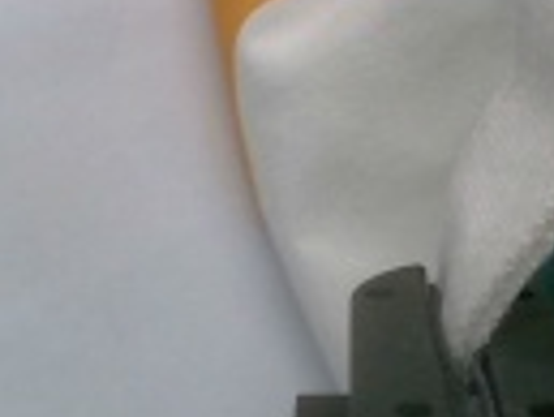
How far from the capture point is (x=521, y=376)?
83 mm

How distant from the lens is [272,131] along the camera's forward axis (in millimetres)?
165

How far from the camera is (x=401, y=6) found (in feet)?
0.486

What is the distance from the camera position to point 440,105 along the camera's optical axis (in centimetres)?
14.5

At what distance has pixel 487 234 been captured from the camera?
93 millimetres

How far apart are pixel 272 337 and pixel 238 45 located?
5.5cm

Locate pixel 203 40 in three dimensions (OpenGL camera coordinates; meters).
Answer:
(-0.015, 0.036, -0.211)

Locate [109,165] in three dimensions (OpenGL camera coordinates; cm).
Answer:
(-3.2, 0.8, -18.6)

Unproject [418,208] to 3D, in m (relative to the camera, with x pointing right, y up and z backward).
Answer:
(0.023, 0.000, -0.150)

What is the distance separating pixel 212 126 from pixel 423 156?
6.2 centimetres

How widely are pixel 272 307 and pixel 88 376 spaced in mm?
36

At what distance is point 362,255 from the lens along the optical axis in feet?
0.515

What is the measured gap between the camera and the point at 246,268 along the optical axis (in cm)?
17.9

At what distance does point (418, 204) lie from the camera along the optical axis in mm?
150

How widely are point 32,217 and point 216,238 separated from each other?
0.034m

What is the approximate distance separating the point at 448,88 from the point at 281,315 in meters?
0.055

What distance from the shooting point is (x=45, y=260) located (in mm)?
171
